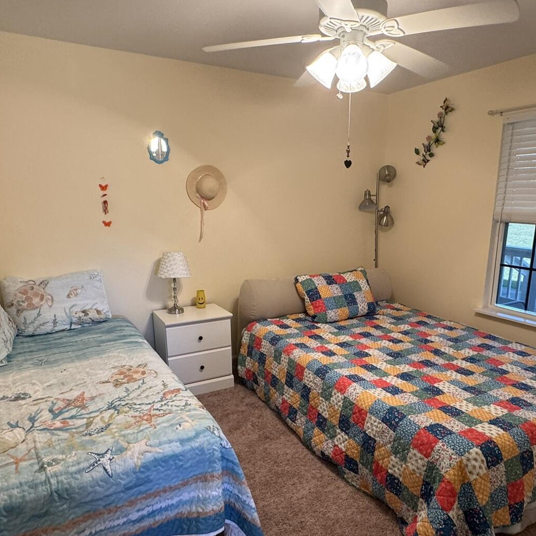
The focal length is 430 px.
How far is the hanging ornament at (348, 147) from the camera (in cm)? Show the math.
Opposite edges: (348, 93), (347, 168)
Actual size ≈ 34.4 cm
Apparent size = √((348 − 347)² + (168 − 93)²) = 75 px
Distance = focal length × actual size ÷ apparent size = 430 × 34.4 ÷ 75 = 197.2 cm
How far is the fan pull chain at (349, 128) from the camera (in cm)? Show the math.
Opposite edges: (347, 93), (347, 169)
Actual size ≈ 34.5 cm
Apparent size = 169 − 93 = 76 px
Distance = focal length × actual size ÷ apparent size = 430 × 34.5 ÷ 76 = 195.2 cm
